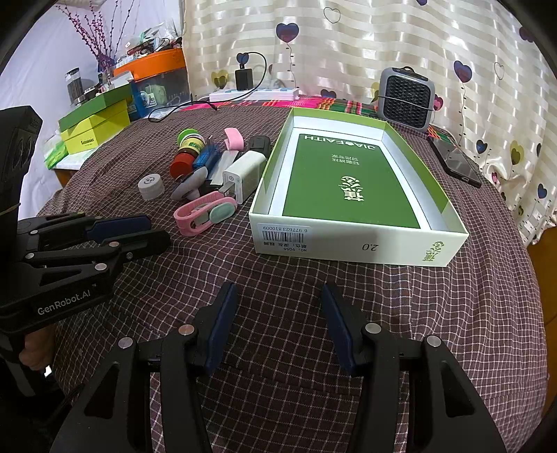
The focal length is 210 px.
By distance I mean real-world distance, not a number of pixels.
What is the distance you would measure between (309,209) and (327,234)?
0.055 meters

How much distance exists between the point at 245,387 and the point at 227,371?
0.042 feet

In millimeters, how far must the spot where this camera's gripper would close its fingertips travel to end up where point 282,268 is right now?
16

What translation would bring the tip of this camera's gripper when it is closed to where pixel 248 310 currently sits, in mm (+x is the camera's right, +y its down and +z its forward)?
(-18, 8, -11)

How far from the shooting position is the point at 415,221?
0.159m

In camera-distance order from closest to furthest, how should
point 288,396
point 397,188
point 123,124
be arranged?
point 288,396 < point 397,188 < point 123,124

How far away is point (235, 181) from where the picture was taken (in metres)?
0.168

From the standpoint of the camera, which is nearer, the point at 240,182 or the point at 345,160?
the point at 240,182

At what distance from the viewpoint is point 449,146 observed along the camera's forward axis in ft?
0.993

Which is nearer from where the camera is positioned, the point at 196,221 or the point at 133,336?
the point at 133,336

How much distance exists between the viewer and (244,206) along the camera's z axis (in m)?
0.184

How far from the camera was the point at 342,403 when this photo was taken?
7.8cm

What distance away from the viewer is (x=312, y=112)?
0.279 metres

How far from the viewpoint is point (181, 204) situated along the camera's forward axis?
18.7 centimetres

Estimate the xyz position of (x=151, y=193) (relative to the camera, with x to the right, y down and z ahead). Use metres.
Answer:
(-0.128, -0.041, 0.189)

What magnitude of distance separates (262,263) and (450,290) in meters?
0.140

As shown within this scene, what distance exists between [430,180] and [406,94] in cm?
28.9

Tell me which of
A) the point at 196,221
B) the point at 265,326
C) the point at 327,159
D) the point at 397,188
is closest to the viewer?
the point at 265,326

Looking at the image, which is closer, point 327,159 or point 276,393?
point 276,393

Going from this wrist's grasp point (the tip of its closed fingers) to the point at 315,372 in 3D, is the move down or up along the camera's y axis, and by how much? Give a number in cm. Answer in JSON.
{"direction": "down", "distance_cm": 3.4}

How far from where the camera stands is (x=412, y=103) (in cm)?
30.2

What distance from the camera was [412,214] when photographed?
0.165m

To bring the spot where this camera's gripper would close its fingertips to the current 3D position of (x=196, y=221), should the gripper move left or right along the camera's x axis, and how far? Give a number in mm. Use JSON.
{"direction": "left", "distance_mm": 62}

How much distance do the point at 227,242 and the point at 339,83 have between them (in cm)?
58.0

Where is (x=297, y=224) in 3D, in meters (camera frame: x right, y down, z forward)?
(0.011, -0.005, 0.117)

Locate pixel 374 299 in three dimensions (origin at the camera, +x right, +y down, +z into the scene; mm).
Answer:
(60, 41, 118)

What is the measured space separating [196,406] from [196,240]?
12.4 centimetres
